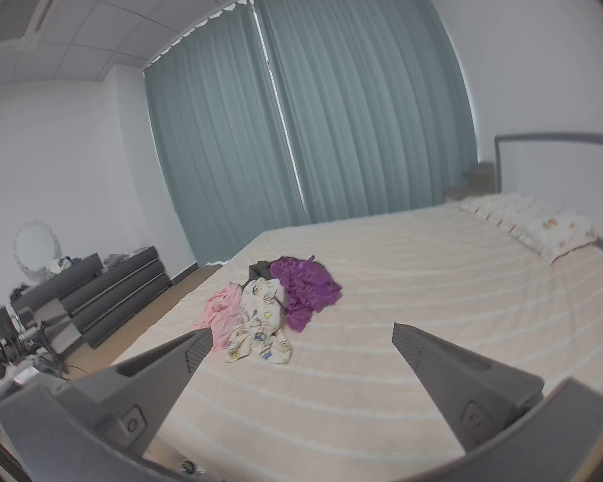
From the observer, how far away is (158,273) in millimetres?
1867

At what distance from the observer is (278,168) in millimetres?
1664

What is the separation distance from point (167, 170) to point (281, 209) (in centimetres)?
159.5

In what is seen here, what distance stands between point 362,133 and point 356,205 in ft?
2.002

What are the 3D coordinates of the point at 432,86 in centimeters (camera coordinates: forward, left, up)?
(109.5, -108.4, 124.9)

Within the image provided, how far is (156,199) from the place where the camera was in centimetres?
191.9

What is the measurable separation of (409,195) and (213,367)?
1.728 m

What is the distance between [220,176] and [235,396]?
1957mm

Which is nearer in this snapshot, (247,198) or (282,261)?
(282,261)

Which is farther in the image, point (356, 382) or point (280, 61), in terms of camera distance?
point (280, 61)

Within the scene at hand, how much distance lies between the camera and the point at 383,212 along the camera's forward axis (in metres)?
1.590

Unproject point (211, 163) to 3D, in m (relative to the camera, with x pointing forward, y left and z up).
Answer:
(1.821, 0.954, 0.816)

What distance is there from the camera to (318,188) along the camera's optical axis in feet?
5.430

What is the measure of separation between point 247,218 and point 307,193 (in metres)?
0.707

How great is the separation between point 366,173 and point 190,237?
2218 mm

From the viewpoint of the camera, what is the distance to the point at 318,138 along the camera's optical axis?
4.890 ft

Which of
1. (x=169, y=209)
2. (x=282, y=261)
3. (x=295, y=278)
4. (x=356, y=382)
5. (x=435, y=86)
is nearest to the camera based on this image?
(x=356, y=382)

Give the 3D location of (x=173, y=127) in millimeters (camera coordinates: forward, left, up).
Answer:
(1748, 1494, 1315)

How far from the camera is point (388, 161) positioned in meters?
1.425

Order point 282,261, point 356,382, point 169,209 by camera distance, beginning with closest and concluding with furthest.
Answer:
point 356,382, point 282,261, point 169,209

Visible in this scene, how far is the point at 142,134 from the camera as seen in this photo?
1684 mm

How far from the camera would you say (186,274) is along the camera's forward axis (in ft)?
7.378

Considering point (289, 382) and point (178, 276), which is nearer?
point (289, 382)
